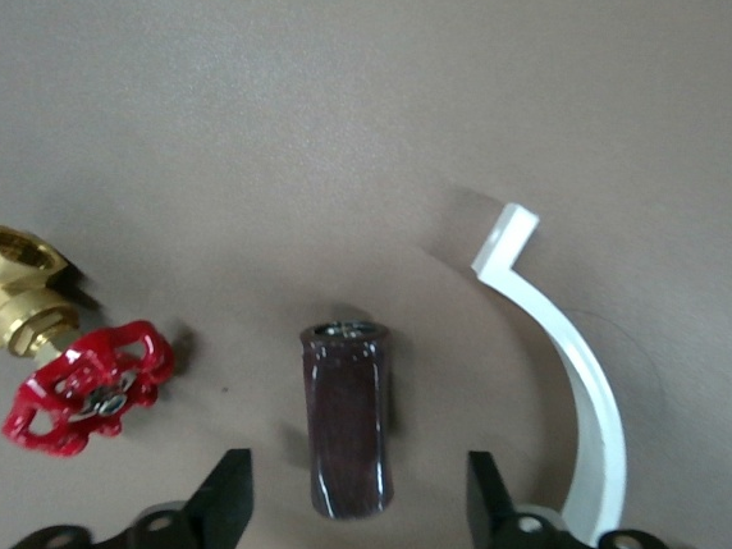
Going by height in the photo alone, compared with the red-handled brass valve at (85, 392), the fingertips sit lower.
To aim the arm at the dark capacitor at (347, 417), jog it 3 millimetres left and 26 millimetres up.
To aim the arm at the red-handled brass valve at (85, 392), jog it 78 millimetres left and 37 millimetres up.
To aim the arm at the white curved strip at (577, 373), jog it 72 millimetres right and 39 millimetres up.
